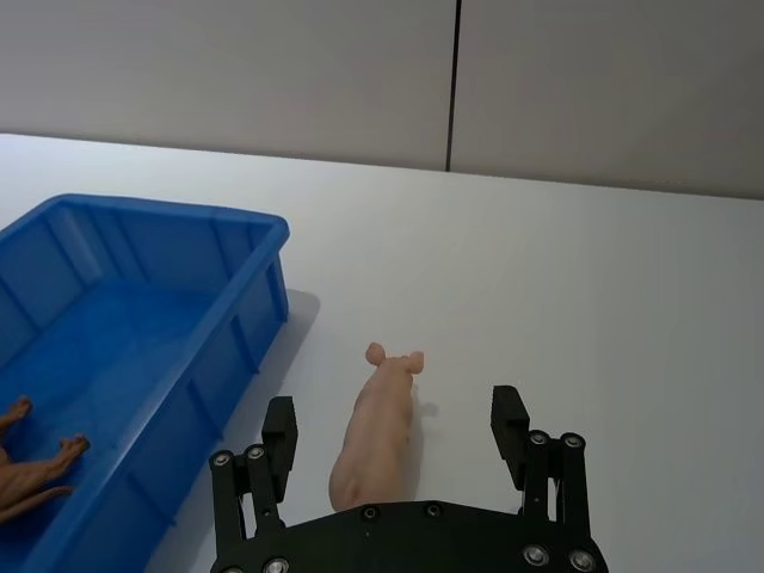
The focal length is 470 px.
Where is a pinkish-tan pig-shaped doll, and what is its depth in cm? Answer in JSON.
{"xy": [367, 470], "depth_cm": 19.1}
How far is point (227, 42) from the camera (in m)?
0.46
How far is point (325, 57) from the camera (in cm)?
44.9
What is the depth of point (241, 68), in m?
0.48
